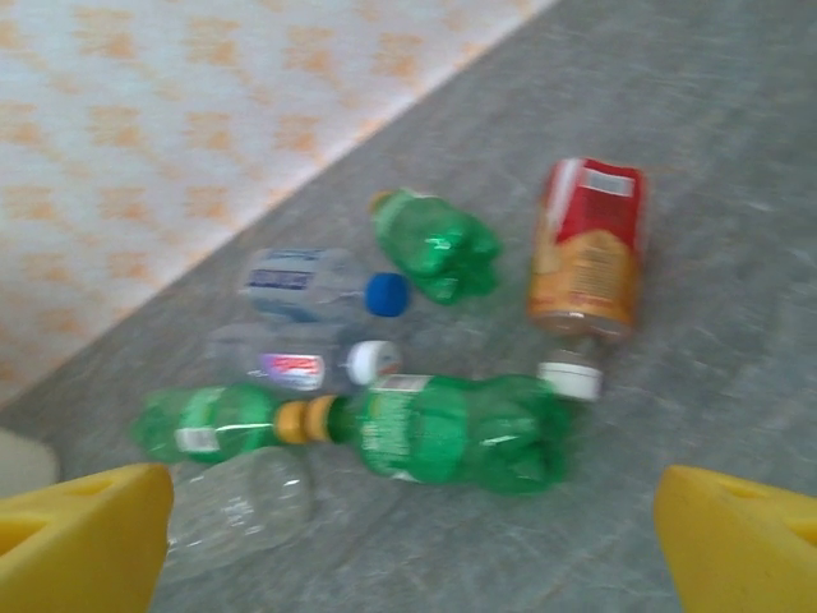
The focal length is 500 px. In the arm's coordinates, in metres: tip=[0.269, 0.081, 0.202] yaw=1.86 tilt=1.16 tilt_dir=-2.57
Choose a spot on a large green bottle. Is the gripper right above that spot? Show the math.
Large green bottle: pixel (460, 434)
Spot straight below the gripper: (641, 587)
Error right in the picture ≈ -0.058 m
Error up in the picture ≈ 0.066 m
Picture right, in the arm's axes = (cos(yaw), sin(yaw)) = (cos(1.86), sin(1.86)) = (-0.285, 0.958)
Picture up, in the arm's axes = (-sin(yaw), cos(yaw)) = (-0.958, -0.285)
Move = error right * picture right + error up * picture up = -0.058 * (-0.285, 0.958) + 0.066 * (-0.958, -0.285) = (-0.047, -0.074) m
New position = tip + move = (0.269, 0.081) + (-0.047, -0.074) = (0.222, 0.007) m
Distance to move = sqrt((-0.047)^2 + (-0.074)^2) = 0.088 m
Lined up (within 0.02 m)? 0.088 >= 0.02, so no
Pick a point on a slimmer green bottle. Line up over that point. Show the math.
Slimmer green bottle: pixel (204, 422)
Spot straight below the gripper: (641, 587)
Error right in the picture ≈ -0.258 m
Error up in the picture ≈ 0.114 m
Picture right, in the arm's axes = (cos(yaw), sin(yaw)) = (cos(1.86), sin(1.86)) = (-0.285, 0.958)
Picture up, in the arm's axes = (-sin(yaw), cos(yaw)) = (-0.958, -0.285)
Move = error right * picture right + error up * picture up = -0.258 * (-0.285, 0.958) + 0.114 * (-0.958, -0.285) = (-0.036, -0.280) m
New position = tip + move = (0.269, 0.081) + (-0.036, -0.280) = (0.233, -0.199) m
Distance to move = sqrt((-0.036)^2 + (-0.280)^2) = 0.282 m
Lined up before moving (within 0.02 m)? 0.282 >= 0.02, so no
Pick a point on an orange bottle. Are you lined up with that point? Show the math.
Orange bottle: pixel (587, 256)
Spot straight below the gripper: (641, 587)
Error right in the picture ≈ 0.022 m (measured parallel to the ground, though from here the point appears left of the landing spot)
Error up in the picture ≈ 0.147 m
Picture right, in the arm's axes = (cos(yaw), sin(yaw)) = (cos(1.86), sin(1.86)) = (-0.285, 0.958)
Picture up, in the arm's axes = (-sin(yaw), cos(yaw)) = (-0.958, -0.285)
Move = error right * picture right + error up * picture up = 0.022 * (-0.285, 0.958) + 0.147 * (-0.958, -0.285) = (-0.147, -0.021) m
New position = tip + move = (0.269, 0.081) + (-0.147, -0.021) = (0.122, 0.060) m
Distance to move = sqrt((-0.147)^2 + (-0.021)^2) = 0.148 m
Lined up (within 0.02 m)? 0.148 >= 0.02, so no
